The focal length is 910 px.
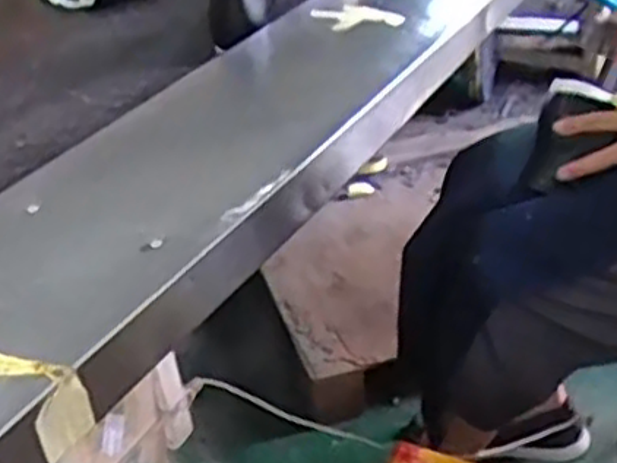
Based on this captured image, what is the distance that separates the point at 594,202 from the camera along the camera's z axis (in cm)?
100.0

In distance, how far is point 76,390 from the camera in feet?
2.003

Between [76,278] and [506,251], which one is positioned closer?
[76,278]

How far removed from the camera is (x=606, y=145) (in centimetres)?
101.1

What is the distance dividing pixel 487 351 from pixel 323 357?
493mm

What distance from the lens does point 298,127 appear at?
0.940m

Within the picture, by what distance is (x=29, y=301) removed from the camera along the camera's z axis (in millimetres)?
694

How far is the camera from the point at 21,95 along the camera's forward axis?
1082mm

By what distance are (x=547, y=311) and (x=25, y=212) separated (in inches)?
22.60

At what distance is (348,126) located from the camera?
90.7cm

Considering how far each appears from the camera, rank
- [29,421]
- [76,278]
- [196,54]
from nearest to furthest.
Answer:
[29,421], [76,278], [196,54]

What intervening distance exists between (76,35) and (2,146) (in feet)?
1.016

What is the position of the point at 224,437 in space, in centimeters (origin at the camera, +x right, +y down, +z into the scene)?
(-13.8, 33.9, 152.5)

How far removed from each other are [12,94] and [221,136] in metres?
0.304

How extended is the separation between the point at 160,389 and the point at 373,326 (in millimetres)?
745

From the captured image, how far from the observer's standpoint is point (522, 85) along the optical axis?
2.874 meters

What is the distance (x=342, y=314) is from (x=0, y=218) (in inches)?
37.49

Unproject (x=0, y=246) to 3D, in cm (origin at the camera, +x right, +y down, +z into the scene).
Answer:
(-24.6, 1.1, 74.4)

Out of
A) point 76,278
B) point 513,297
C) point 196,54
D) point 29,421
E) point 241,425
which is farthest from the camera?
point 241,425

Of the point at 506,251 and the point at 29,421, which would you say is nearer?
the point at 29,421

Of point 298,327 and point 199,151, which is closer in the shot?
point 199,151

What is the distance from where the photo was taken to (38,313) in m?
0.690

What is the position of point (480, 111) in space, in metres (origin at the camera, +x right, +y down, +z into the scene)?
(0.516, -0.360, 2.710)
